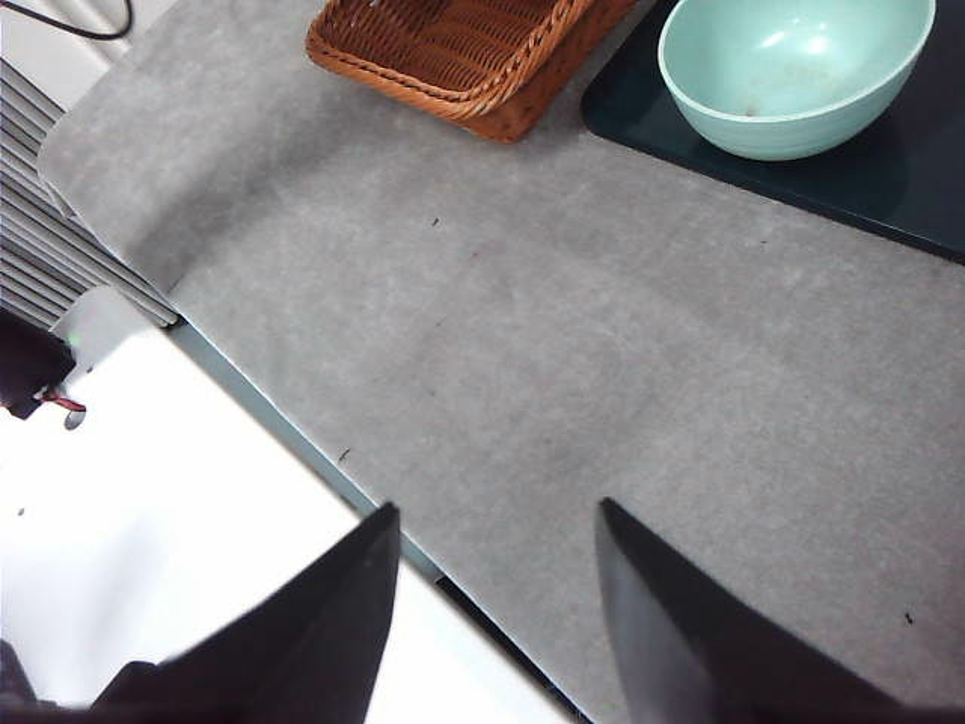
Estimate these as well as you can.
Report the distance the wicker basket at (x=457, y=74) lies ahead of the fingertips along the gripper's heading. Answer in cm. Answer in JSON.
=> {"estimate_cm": 41.3}
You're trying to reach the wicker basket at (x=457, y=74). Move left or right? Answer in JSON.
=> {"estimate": "left"}
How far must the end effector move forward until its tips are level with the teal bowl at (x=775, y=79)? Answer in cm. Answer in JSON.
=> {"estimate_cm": 30.3}
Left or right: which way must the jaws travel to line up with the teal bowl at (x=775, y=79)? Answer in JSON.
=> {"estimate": "right"}
